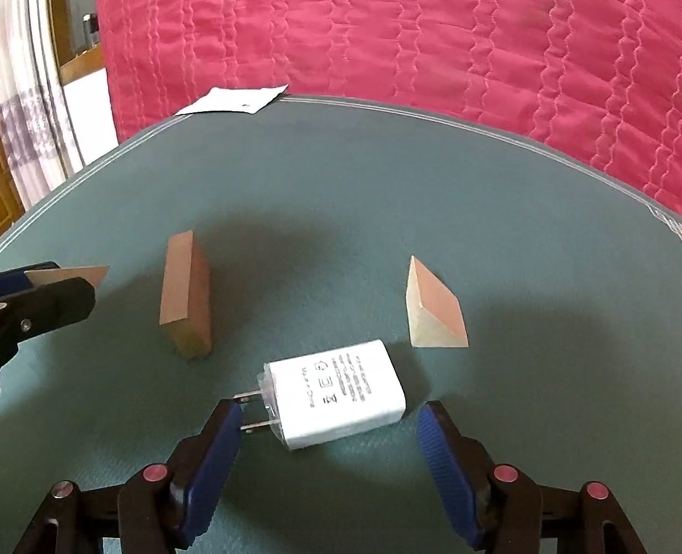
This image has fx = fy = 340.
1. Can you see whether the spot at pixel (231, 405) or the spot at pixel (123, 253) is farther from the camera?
The spot at pixel (123, 253) lies farther out.
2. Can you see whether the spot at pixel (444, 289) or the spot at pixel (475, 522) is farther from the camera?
The spot at pixel (444, 289) lies farther out.
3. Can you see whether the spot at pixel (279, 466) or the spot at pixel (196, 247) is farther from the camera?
The spot at pixel (196, 247) lies farther out.
